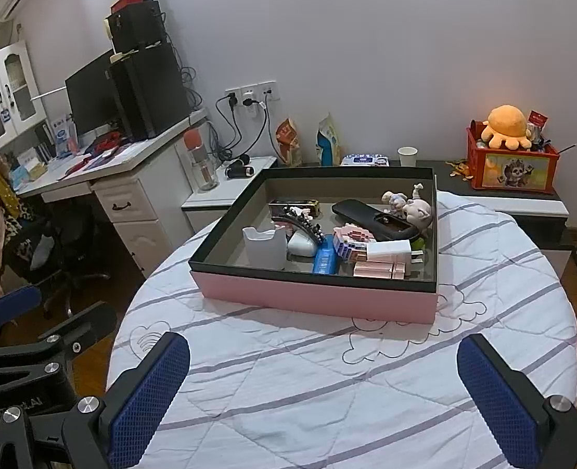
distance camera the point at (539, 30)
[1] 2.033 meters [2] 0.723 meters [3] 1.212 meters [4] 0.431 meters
2

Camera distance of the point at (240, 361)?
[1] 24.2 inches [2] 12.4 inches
2

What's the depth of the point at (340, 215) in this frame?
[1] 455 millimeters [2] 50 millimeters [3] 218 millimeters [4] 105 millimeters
1

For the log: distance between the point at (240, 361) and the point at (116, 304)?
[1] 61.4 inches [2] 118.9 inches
1

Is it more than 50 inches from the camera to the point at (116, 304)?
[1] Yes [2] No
1

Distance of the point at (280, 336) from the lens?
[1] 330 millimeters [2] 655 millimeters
1

